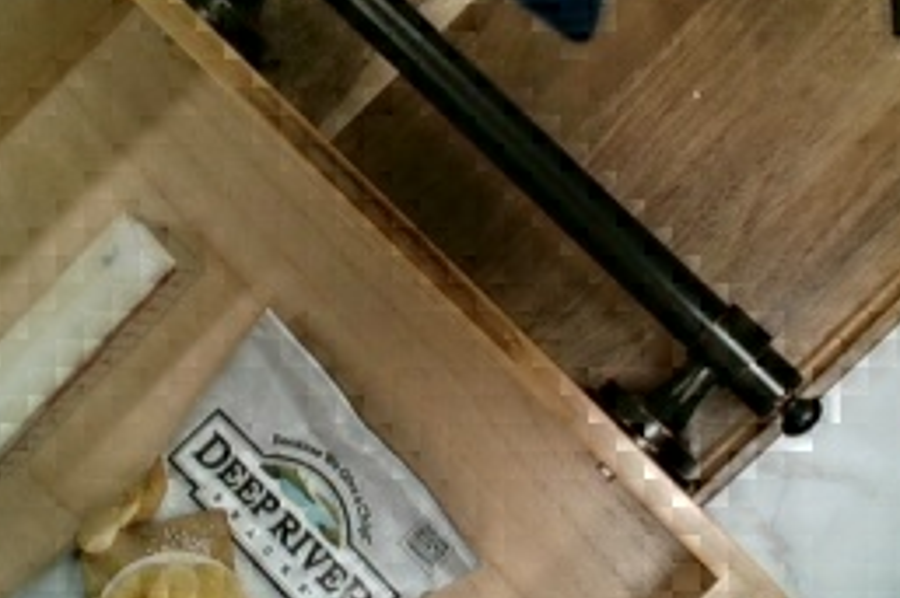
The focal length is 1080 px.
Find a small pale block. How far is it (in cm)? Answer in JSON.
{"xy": [47, 347], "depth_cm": 42.4}
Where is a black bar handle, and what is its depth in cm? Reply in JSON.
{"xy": [530, 155], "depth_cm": 39.1}
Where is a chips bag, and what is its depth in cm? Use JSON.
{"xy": [250, 536], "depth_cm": 41.1}
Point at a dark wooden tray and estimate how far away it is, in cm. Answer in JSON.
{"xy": [758, 117], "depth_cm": 45.8}
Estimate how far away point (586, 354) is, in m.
0.455
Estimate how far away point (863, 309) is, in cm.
44.8
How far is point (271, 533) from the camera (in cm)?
41.0
